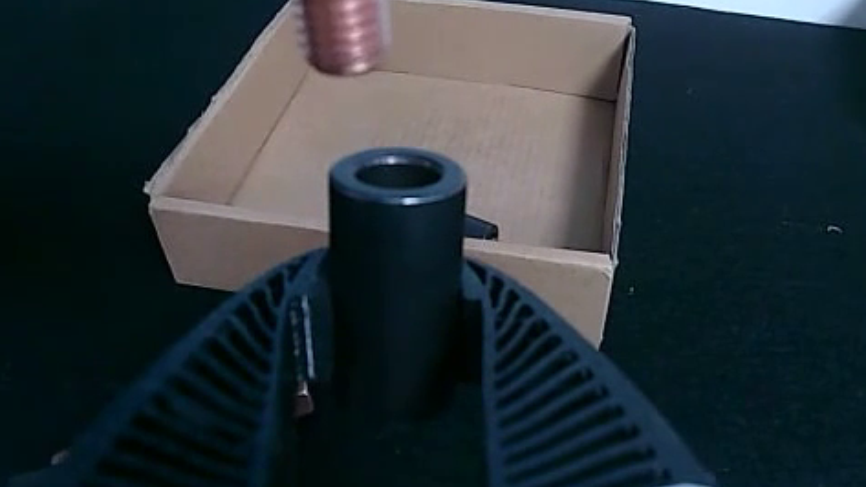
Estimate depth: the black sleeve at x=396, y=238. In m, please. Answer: 0.109
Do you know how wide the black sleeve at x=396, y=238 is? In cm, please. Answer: 1.9
